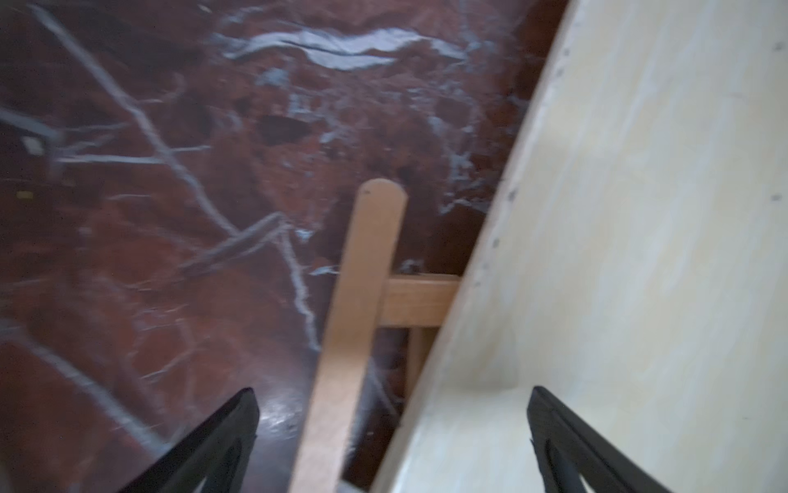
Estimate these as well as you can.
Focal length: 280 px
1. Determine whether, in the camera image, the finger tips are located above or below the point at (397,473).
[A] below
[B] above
B
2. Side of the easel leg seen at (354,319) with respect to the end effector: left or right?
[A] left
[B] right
A
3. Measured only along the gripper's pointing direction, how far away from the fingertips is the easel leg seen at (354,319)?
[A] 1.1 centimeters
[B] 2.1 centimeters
B
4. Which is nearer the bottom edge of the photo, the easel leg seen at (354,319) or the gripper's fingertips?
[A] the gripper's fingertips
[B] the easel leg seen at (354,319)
A
